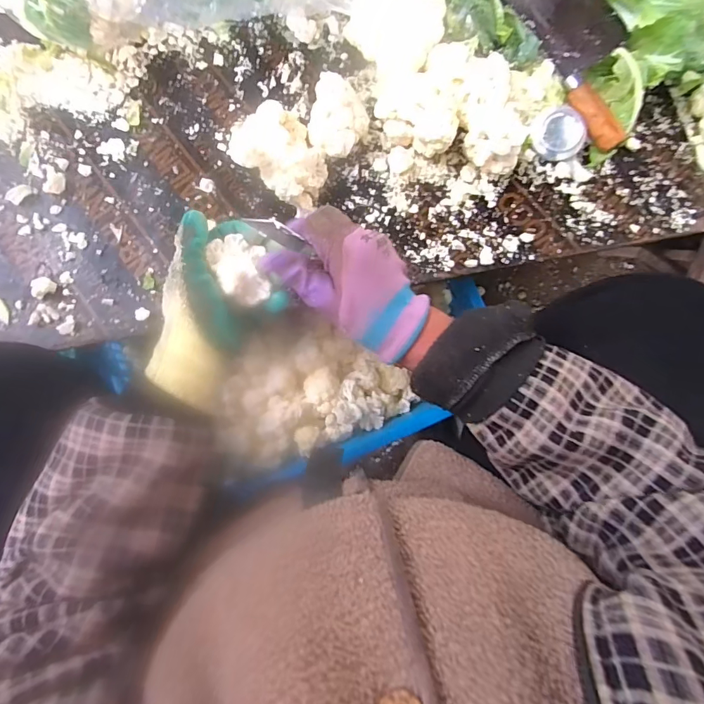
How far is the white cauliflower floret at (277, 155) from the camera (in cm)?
49.3
